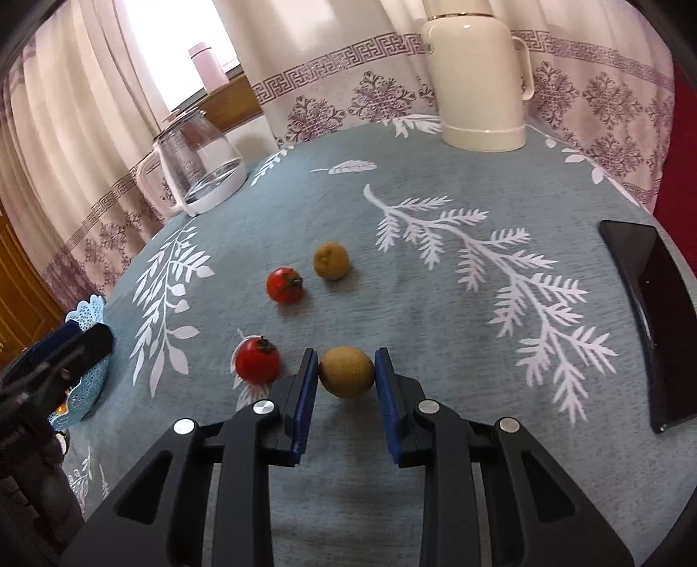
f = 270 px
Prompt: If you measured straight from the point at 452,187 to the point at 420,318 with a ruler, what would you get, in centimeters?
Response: About 14.8 cm

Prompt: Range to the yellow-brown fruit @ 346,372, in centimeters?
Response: About 11.3 cm

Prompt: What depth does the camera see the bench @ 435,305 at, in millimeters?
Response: About 152 mm

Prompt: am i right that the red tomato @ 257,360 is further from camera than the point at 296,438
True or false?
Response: True

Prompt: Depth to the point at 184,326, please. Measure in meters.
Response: About 0.222 m

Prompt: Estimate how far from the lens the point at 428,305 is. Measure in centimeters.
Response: About 15.5 cm

